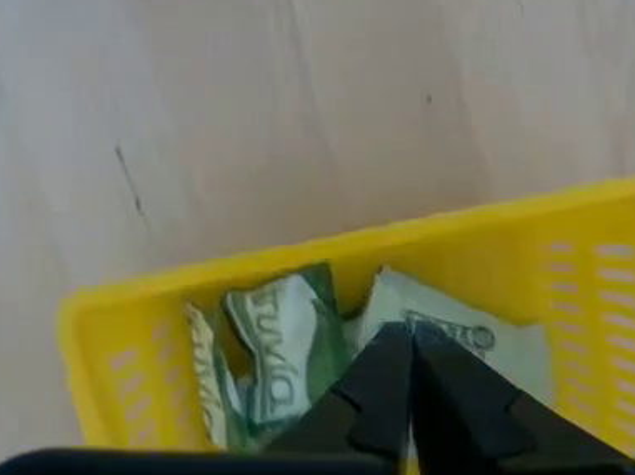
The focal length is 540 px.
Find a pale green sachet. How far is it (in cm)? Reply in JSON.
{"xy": [284, 319], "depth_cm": 16.8}
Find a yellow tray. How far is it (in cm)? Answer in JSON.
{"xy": [562, 259], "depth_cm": 17.3}
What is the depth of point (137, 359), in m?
0.146
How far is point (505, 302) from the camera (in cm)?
18.7
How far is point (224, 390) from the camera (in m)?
0.158
